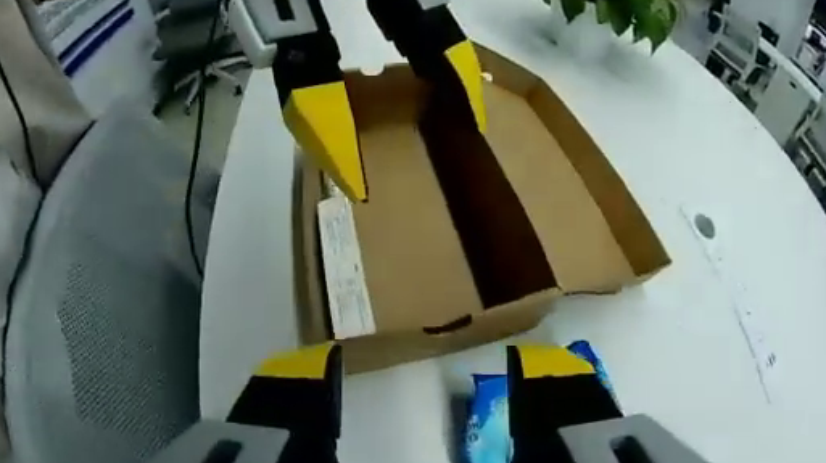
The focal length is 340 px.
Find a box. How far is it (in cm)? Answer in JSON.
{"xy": [470, 213], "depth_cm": 31.9}
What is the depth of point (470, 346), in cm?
24.7
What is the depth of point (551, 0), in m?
0.588
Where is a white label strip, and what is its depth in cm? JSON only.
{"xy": [342, 269], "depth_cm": 23.0}
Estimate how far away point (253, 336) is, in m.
0.250
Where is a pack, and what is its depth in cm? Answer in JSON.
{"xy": [493, 450], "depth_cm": 17.5}
